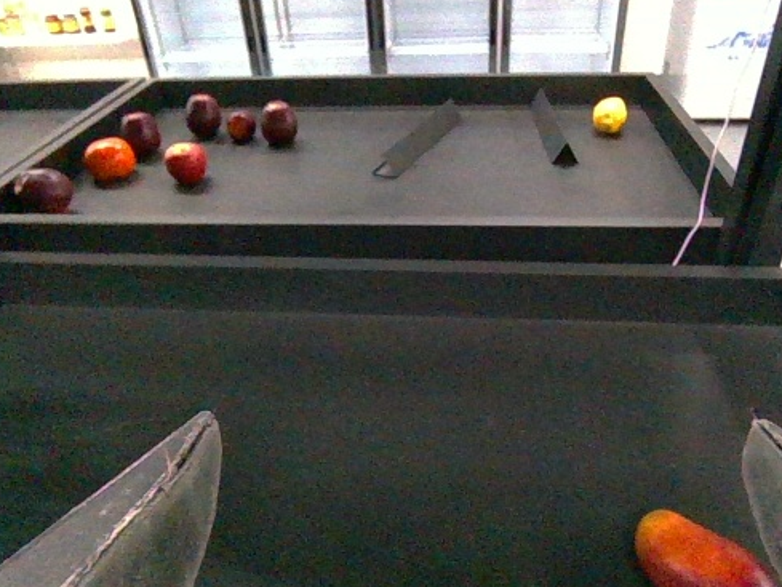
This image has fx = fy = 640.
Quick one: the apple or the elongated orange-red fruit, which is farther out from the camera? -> the apple
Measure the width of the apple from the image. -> 7.1 cm
